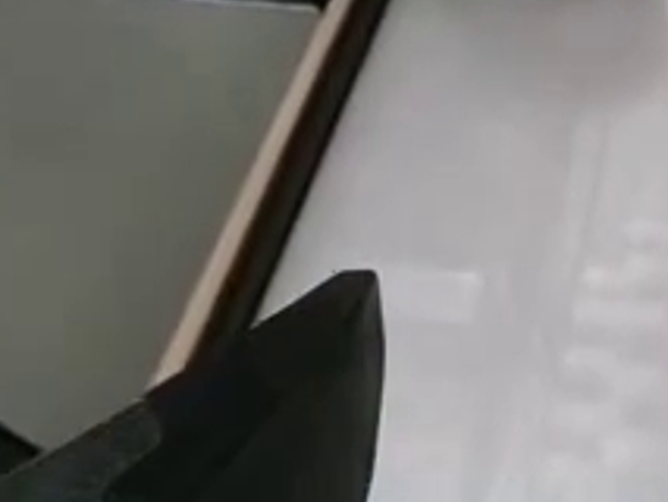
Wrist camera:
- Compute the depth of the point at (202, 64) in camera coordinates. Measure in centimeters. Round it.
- 198 centimeters.
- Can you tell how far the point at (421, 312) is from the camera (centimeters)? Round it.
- 59 centimeters.
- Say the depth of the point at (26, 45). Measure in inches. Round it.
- 85 inches.
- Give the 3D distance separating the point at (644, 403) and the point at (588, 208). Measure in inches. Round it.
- 5 inches.
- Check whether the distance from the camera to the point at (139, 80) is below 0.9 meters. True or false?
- False.
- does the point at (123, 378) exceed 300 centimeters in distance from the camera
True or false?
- False.
